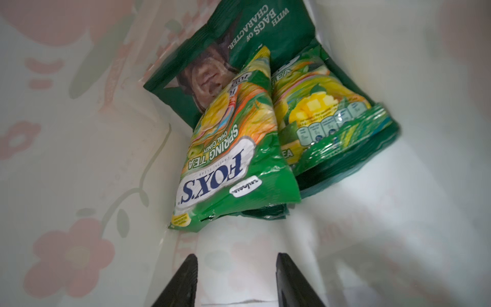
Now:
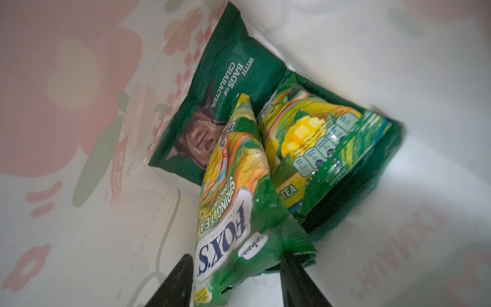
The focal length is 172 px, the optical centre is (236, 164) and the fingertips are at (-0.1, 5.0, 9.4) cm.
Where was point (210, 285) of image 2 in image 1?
[192, 212]
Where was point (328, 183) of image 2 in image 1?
[321, 156]
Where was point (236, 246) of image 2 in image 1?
[227, 185]
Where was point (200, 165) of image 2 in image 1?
[199, 107]
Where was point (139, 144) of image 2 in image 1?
[141, 58]
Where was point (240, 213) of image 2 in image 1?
[236, 159]
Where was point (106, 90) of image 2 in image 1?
out of view
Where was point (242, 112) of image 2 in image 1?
[260, 66]
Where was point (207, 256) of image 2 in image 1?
[192, 189]
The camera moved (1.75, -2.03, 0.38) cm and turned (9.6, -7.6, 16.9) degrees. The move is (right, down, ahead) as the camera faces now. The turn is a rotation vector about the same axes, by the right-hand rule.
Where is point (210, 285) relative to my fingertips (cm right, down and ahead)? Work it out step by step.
In image 1: (192, 212)
Lens distortion: small, but non-square pixels can throw off triangulation
Estimated depth ≈ 13.5 cm
Right of the camera ≈ -2.0 cm
Down from the camera ≈ 8.8 cm
Offset = (right, down, depth) − fingertips = (-2.0, 8.8, 13.5) − (-0.1, 5.0, 9.4) = (-1.9, 3.8, 4.1) cm
Between the fingers? no
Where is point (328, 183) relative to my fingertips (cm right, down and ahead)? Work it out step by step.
In image 1: (321, 156)
Lens distortion: small
With the camera's turn undone = (321, 156) rotated by (-9.6, 7.6, -16.9) degrees = (348, 155)
Shift in y = 155 − 183 = -28 px
Pixels from centre = 155 − 164 = -9 px
Depth = (focal length × move down − pixels from centre × move ahead) / shift = (172 × (-2.03) − (-9) × 0.38) / (-28) = (-349.16 − (-3.42)) / (-28) = -345.74 / (-28) = 12.3 cm
Right of the camera = (x − centre x) × depth / focal length = (328 − 236) × 12.3 / 172 = 6.6 cm
Down from the camera = (y − centre y) × depth / focal length = (183 − 164) × 12.3 / 172 = 1.4 cm
Offset = (right, down, depth) − fingertips = (6.6, 1.4, 12.3) − (-0.1, 5.0, 9.4) = (6.7, -3.6, 2.9) cm
Between the fingers? no
